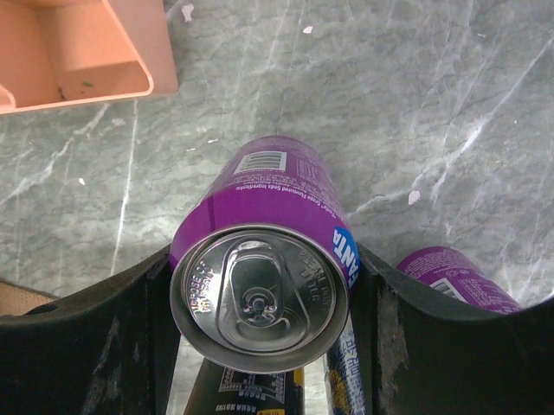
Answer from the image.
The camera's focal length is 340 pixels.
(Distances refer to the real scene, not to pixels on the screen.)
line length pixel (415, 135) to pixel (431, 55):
5.0 cm
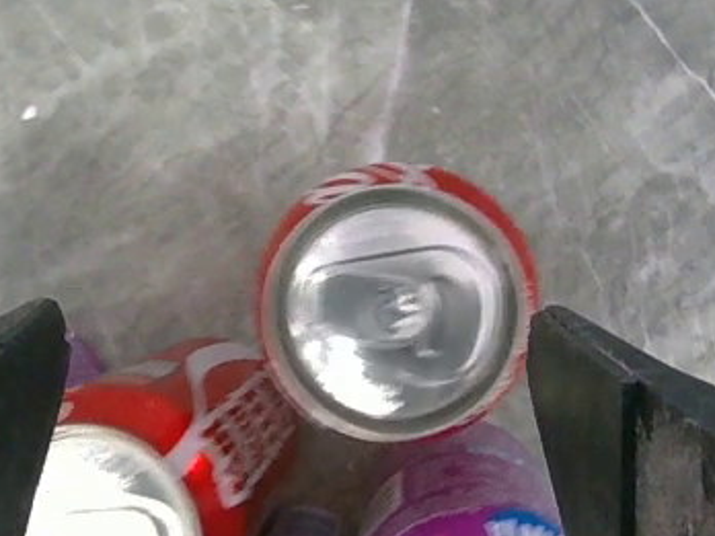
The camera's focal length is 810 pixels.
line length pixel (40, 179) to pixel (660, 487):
25.9 cm
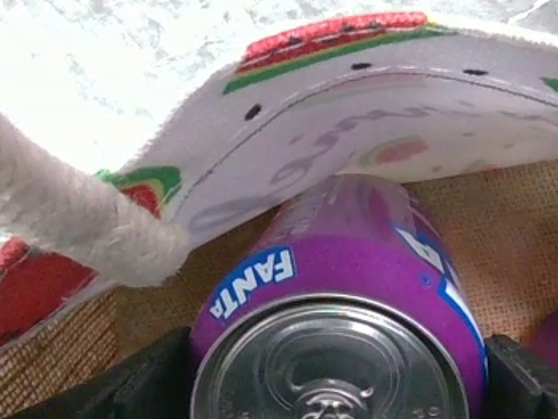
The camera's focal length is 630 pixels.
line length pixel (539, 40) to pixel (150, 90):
16.7 cm
